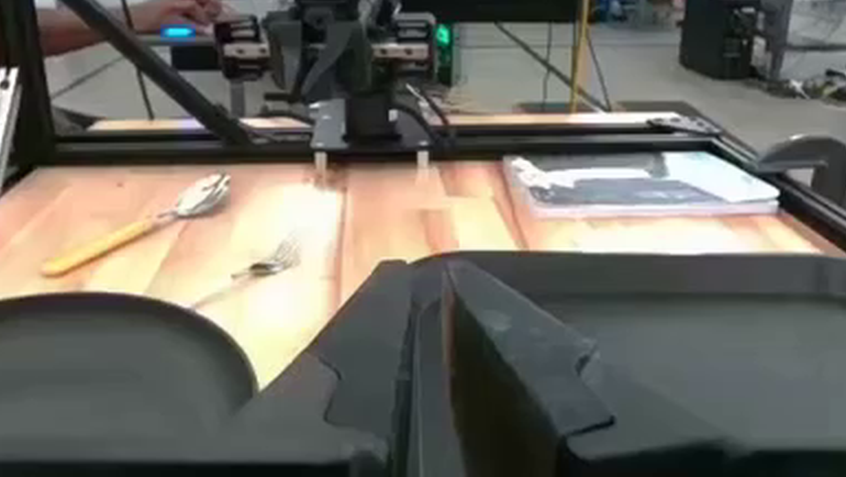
- Relative to where the hand is now, is the fork left or right?
A) right B) left
- B
- After going 200 mm forward, am I still short of the fork?
A) No B) Yes
- B
